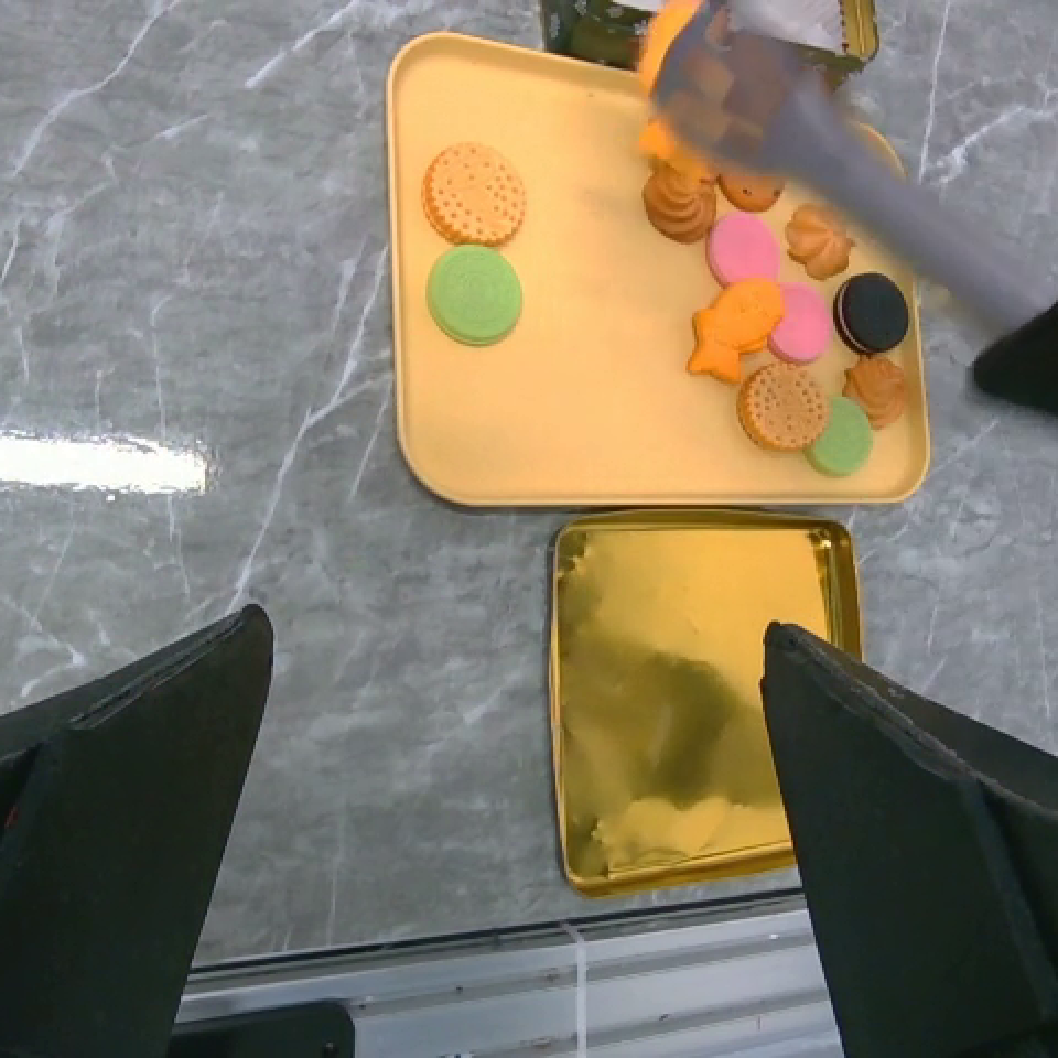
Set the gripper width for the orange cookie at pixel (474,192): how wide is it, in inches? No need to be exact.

Around 2 in, I'd say.

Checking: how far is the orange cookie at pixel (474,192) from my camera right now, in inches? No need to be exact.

Its depth is about 16 in.

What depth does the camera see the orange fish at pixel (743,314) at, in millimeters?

The orange fish at pixel (743,314) sits about 438 mm away.

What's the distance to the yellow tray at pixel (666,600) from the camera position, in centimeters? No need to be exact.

It's 43 cm away.

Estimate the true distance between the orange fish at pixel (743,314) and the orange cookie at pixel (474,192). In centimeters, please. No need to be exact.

Around 15 cm, point to point.

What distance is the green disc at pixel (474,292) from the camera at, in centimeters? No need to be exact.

That's 39 cm.

